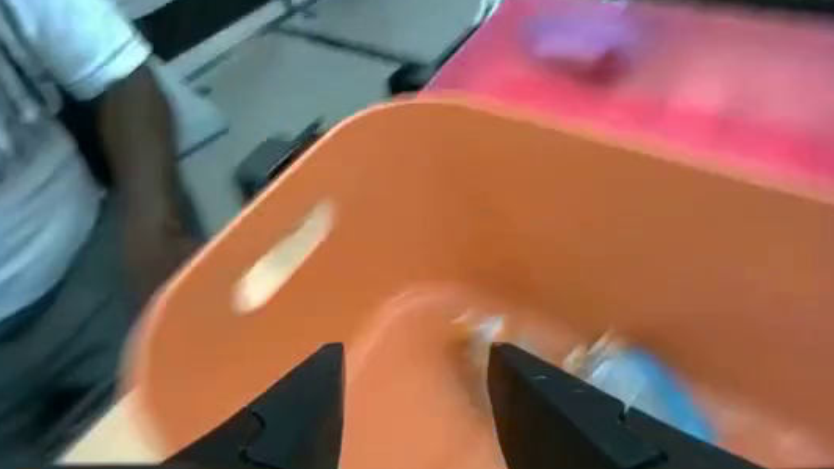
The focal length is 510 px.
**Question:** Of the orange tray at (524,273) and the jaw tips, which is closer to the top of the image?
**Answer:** The orange tray at (524,273).

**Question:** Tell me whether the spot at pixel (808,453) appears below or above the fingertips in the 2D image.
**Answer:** Below.

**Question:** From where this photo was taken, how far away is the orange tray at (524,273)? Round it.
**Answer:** Roughly 26 cm.

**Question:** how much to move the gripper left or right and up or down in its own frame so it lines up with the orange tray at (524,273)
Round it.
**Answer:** 7 cm right, 4 cm down.

